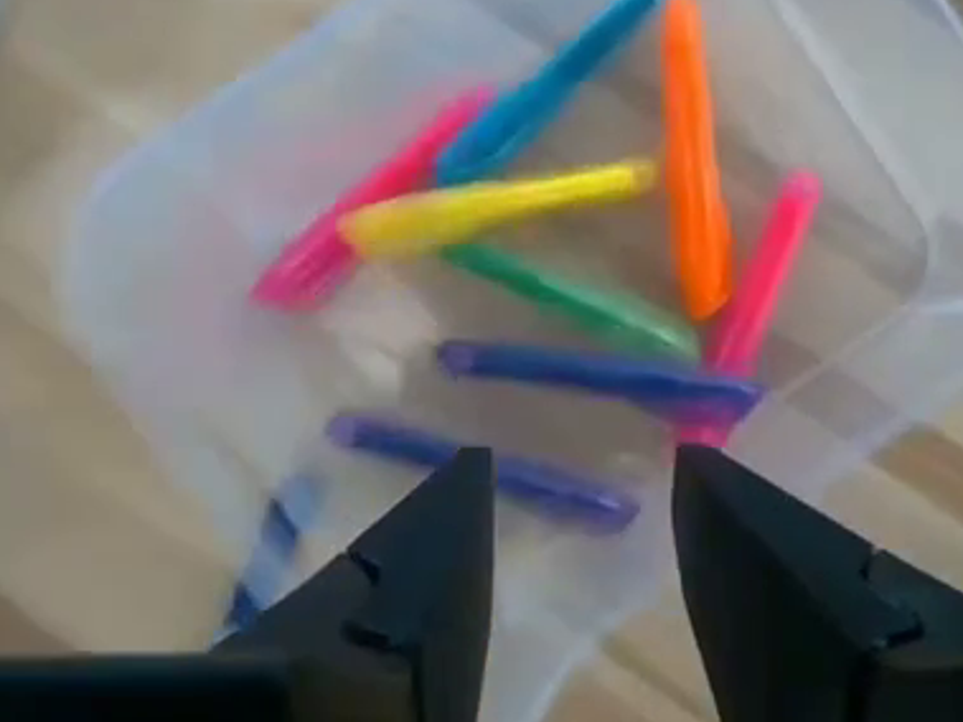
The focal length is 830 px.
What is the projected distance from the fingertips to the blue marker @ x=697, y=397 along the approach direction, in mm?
About 103 millimetres along the axis.
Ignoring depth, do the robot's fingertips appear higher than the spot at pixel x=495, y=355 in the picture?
No.
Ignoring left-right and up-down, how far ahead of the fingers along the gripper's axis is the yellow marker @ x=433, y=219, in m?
0.111 metres or so.
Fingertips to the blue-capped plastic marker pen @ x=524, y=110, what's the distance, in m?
0.135 metres in a straight line.
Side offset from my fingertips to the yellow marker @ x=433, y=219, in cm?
3.0 centimetres to the left.
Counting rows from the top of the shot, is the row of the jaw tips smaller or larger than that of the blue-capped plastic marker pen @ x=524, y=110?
The row number is larger for the jaw tips.
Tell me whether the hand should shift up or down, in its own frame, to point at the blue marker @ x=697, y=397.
It's down.
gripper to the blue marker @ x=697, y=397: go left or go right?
Right!
